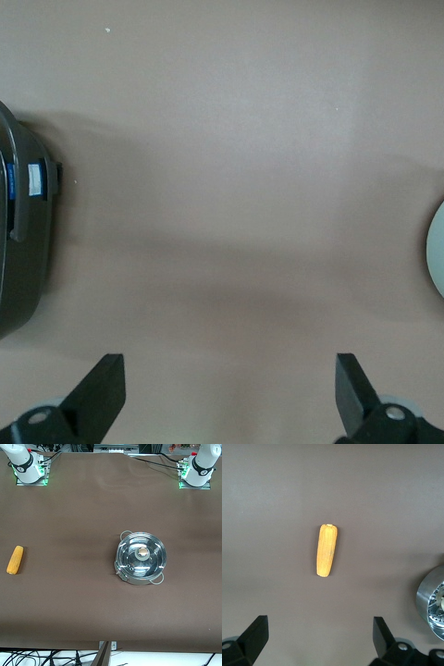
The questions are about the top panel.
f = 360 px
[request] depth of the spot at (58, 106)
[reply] 23.4 in
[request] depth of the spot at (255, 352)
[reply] 24.3 in
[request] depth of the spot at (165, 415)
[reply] 25.7 in
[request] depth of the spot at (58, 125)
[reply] 23.6 in
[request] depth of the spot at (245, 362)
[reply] 24.5 in
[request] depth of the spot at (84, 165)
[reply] 23.8 in
